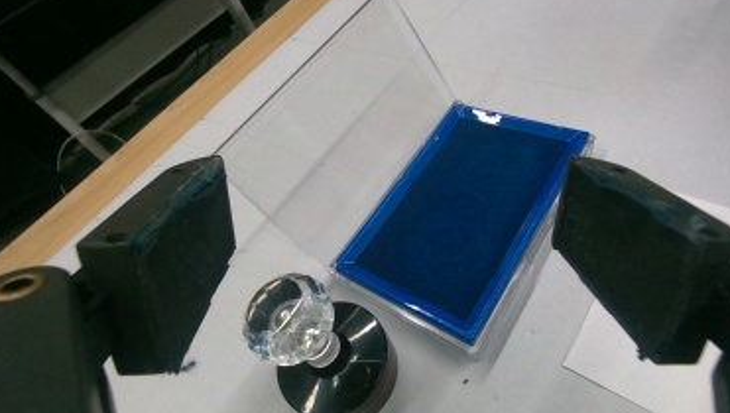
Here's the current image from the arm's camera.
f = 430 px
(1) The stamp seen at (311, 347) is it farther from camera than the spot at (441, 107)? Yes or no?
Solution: No
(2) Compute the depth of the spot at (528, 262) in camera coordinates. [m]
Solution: 0.204
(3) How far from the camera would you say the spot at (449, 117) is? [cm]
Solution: 26.7
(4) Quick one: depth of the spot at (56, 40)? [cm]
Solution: 132.4
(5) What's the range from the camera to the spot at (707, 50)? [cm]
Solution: 25.7
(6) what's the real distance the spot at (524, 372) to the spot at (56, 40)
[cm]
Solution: 163.9
